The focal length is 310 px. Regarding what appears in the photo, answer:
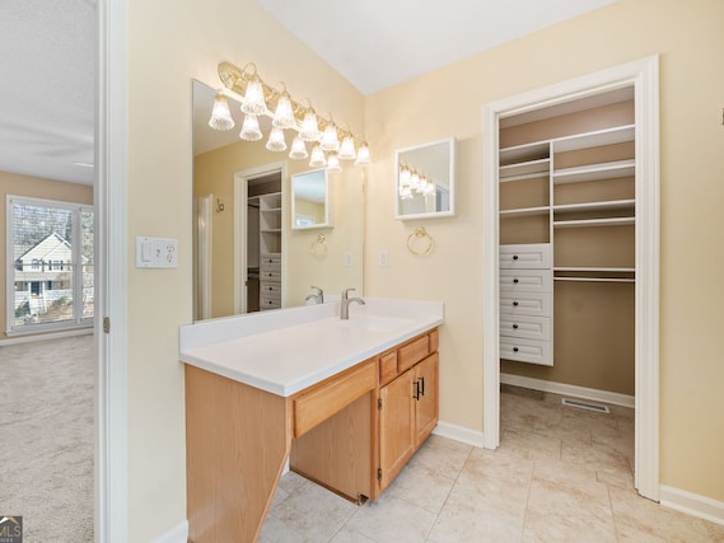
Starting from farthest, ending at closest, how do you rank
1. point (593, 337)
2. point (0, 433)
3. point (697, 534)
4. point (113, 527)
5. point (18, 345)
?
point (18, 345)
point (593, 337)
point (0, 433)
point (697, 534)
point (113, 527)

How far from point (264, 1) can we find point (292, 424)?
1983 mm

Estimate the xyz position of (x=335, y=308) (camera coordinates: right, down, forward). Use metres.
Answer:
(-0.19, 0.26, 2.18)

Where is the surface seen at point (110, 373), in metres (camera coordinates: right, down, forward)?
(-0.88, 0.35, 1.05)

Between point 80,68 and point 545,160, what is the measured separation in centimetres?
359

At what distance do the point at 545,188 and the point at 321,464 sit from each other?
285cm

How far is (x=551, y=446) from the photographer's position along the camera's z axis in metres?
2.05

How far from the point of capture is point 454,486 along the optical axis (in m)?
1.66

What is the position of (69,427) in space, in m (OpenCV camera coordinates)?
(-2.11, 1.13, 2.16)

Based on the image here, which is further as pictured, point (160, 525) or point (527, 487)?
point (527, 487)

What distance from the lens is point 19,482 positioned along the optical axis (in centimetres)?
160

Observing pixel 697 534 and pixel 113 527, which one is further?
pixel 697 534

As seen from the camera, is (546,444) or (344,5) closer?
(344,5)

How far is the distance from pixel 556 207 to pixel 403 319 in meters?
1.59

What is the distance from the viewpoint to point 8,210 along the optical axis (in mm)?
4315

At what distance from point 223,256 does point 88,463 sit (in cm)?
157

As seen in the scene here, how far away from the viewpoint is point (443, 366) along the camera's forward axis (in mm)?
2158

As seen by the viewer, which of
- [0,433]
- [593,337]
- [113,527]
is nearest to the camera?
[113,527]

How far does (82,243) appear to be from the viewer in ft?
16.5

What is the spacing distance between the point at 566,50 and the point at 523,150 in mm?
1025

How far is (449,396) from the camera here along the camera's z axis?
214 cm

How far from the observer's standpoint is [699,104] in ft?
4.99

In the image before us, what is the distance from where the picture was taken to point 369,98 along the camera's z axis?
2444 mm
